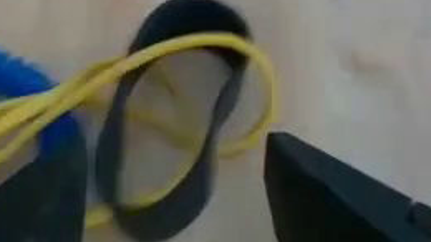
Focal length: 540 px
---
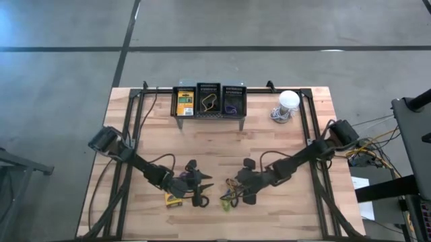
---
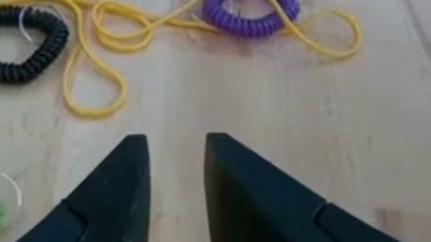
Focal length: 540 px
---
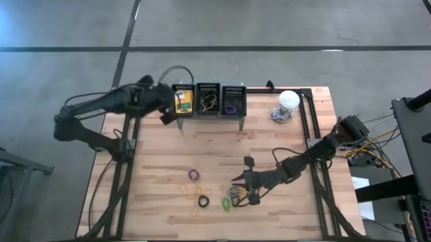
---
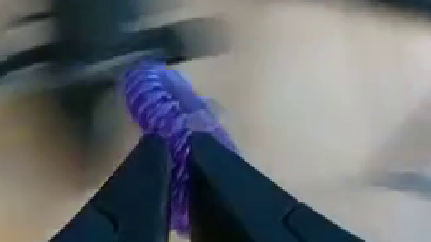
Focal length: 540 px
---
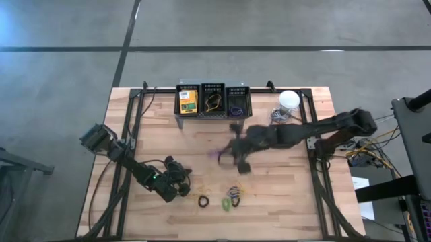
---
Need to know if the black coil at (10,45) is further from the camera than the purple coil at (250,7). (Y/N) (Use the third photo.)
N
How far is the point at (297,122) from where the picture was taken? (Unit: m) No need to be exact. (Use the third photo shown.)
0.26m
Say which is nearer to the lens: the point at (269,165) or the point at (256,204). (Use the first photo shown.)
the point at (269,165)
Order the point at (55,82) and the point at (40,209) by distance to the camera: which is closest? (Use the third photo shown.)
the point at (40,209)
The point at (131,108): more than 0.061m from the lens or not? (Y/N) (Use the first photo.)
Y
